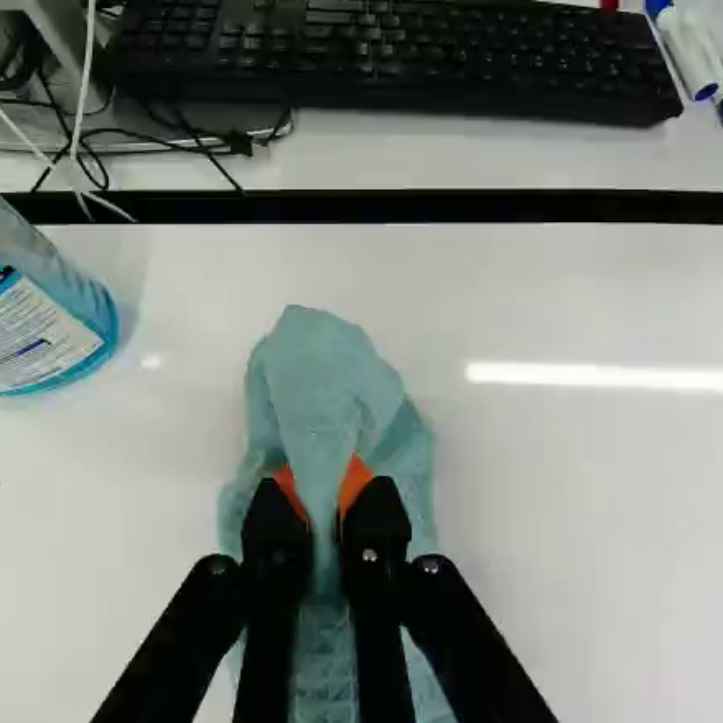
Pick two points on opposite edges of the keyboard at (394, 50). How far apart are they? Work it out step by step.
Physical size ≈ 43.1 cm
Edge pixels: (114, 35), (666, 66)
Size in the image = √((666 - 114)² + (66 - 35)²) = 553 px
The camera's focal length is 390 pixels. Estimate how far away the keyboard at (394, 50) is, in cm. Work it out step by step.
Distance from the camera = focal length · physical size / size in the image = 390 · 43.1 / 553 = 30.4 cm
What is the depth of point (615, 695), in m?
0.218
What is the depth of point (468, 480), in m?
0.252
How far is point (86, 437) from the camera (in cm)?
26.5
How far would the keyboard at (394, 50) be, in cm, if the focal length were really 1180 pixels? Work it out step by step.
Distance from the camera = focal length · physical size / size in the image = 1180 · 43.1 / 553 = 92.0 cm
